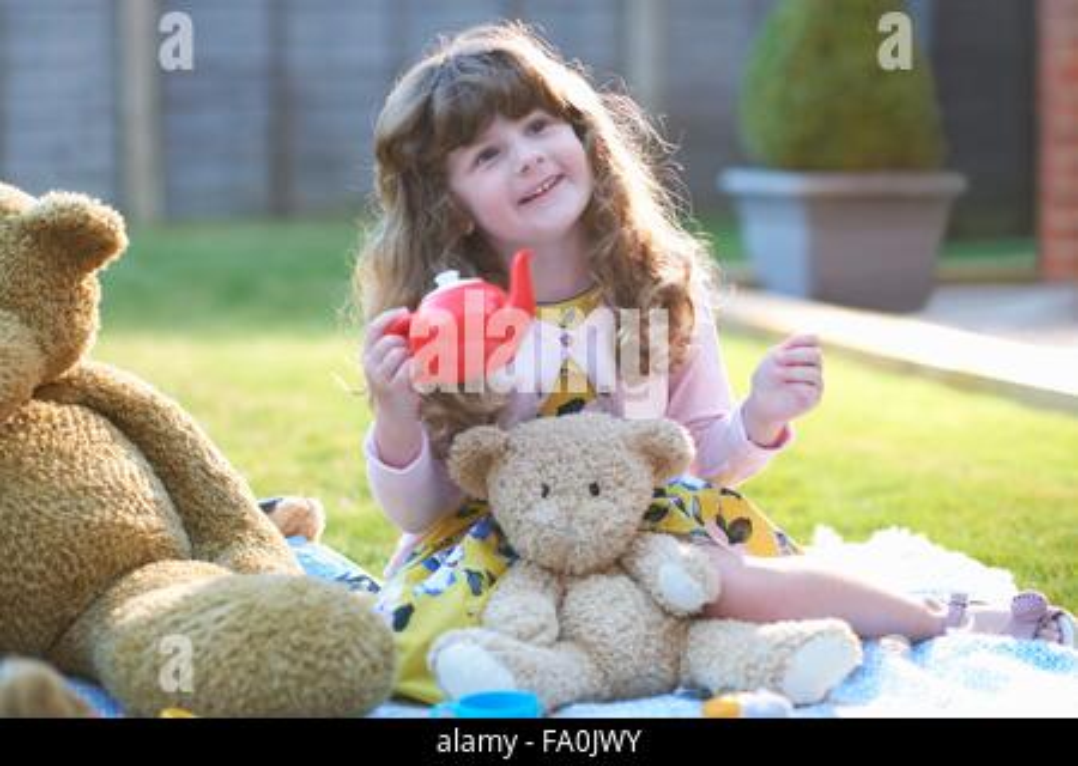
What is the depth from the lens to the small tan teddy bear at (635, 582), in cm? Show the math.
Edges: (428, 655), (861, 653)
Actual span parallel to the image plane ≈ 37.1 cm
Apparent span = √((861 − 428)² + (655 − 653)²) = 433 px
Focal length ≈ 3040 px
Distance from the camera = focal length × actual span ÷ apparent span = 3040 × 37.1 ÷ 433 = 260.5 cm
